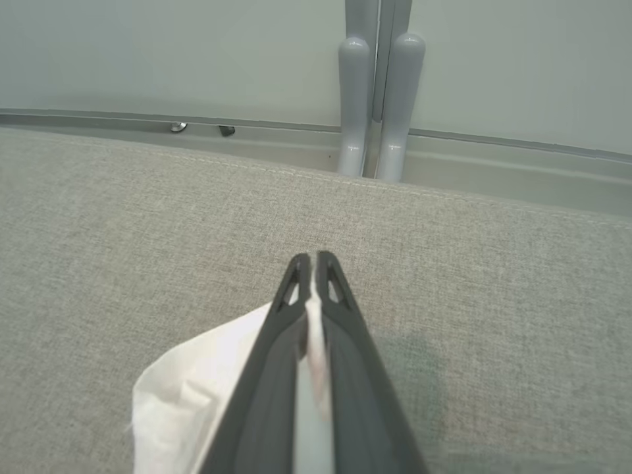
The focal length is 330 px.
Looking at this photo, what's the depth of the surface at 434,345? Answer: About 13.7 centimetres.
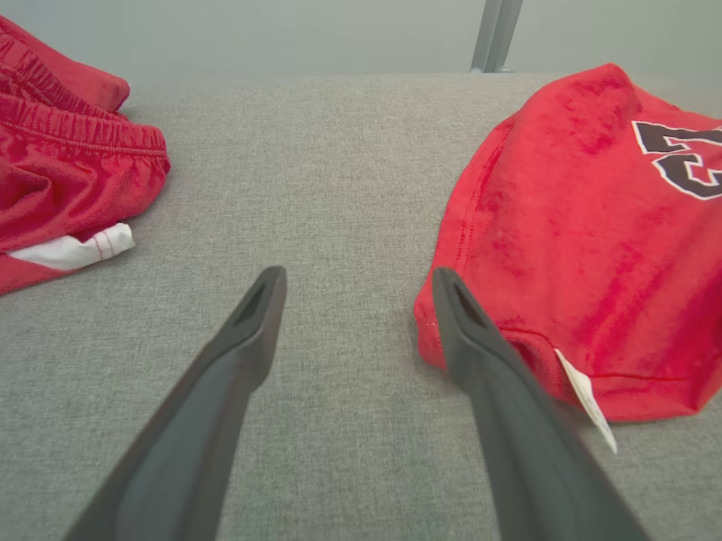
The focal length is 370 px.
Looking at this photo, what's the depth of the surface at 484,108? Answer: About 29.2 centimetres.
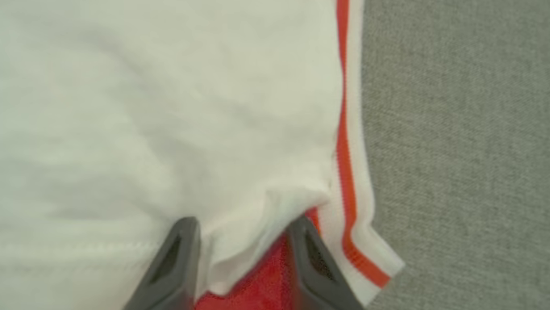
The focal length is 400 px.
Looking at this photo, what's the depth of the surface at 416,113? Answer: About 15.3 centimetres.
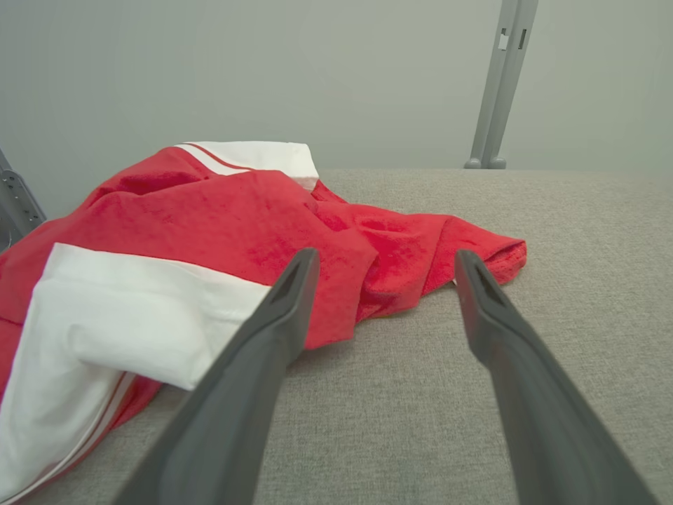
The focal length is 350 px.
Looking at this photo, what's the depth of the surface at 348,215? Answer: About 25.2 centimetres.
